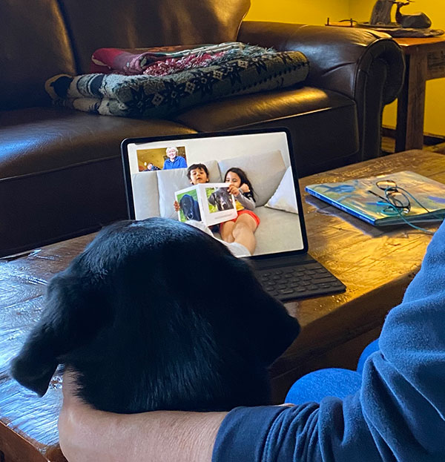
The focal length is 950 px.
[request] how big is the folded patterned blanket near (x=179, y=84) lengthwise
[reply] 0.67 metres
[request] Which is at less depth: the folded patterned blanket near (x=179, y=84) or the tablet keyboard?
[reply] the tablet keyboard
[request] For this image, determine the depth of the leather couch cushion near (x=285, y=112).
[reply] 2.52 metres
